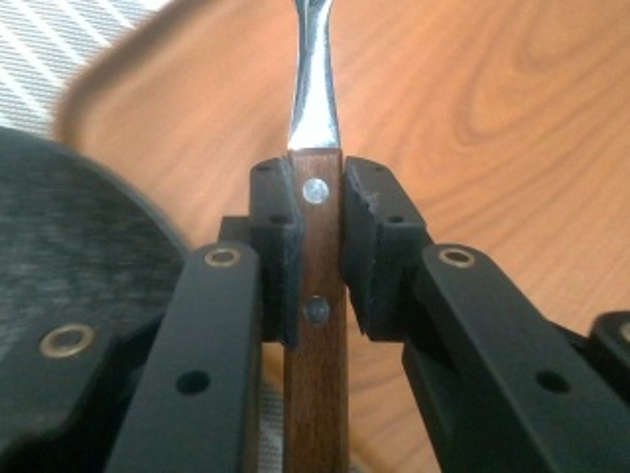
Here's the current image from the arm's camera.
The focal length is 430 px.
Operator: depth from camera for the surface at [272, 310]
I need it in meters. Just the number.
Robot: 0.091
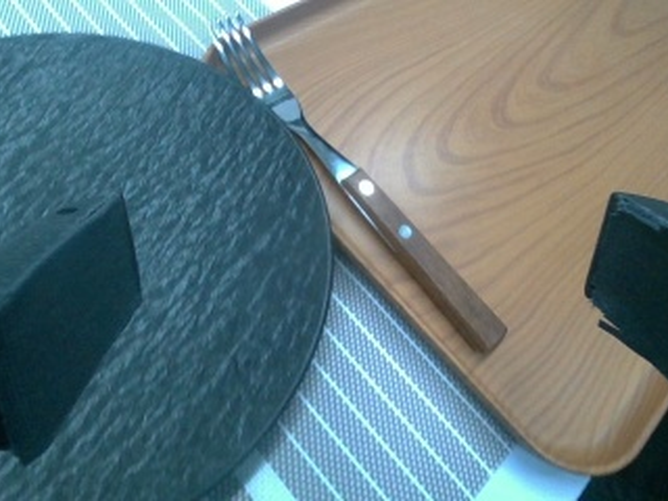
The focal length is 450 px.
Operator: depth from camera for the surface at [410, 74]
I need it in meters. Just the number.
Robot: 0.258
